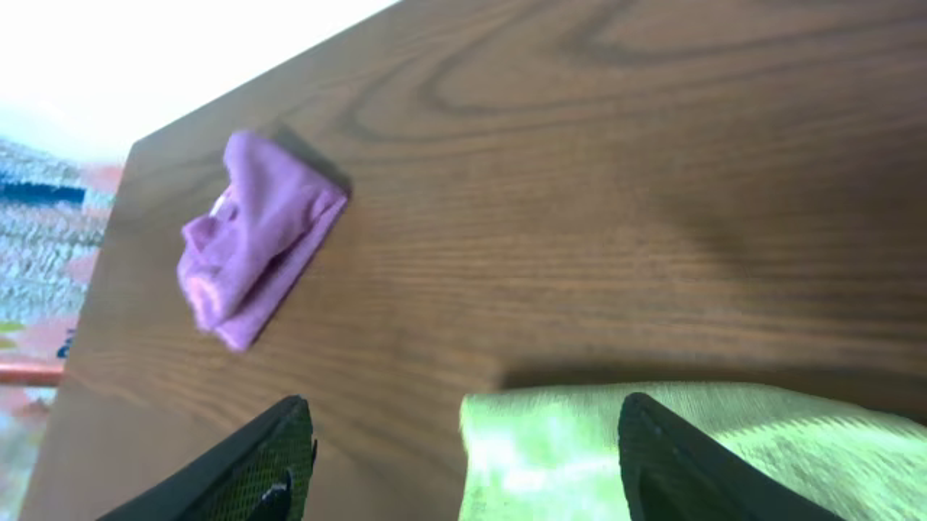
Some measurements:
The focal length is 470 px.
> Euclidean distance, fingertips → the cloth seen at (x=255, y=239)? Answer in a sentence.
The distance from the fingertips to the cloth seen at (x=255, y=239) is 0.267 m.
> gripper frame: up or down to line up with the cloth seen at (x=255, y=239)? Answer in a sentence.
To aim directly at the cloth seen at (x=255, y=239), the end effector must shift, in its own frame, down.
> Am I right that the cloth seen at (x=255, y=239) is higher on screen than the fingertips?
Yes.
